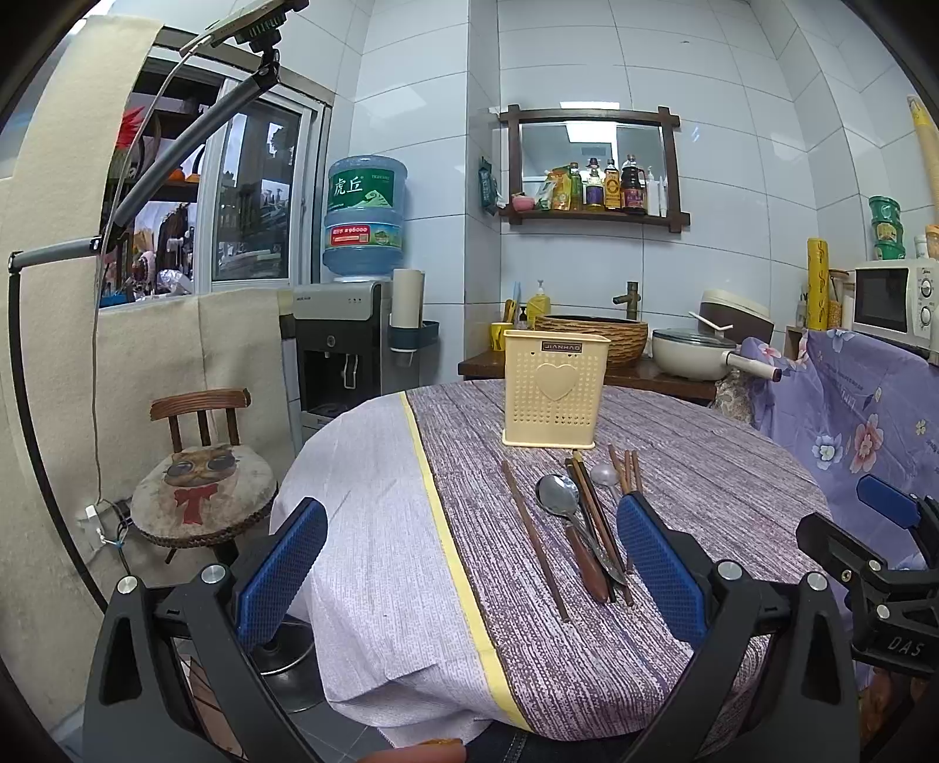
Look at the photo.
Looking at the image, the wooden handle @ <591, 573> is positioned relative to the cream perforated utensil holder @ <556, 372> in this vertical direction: down.
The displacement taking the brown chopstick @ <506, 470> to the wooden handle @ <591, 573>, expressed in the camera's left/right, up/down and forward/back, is 49 millimetres to the right, 44 millimetres down and 186 millimetres back.
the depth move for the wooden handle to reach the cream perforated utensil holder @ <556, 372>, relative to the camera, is farther
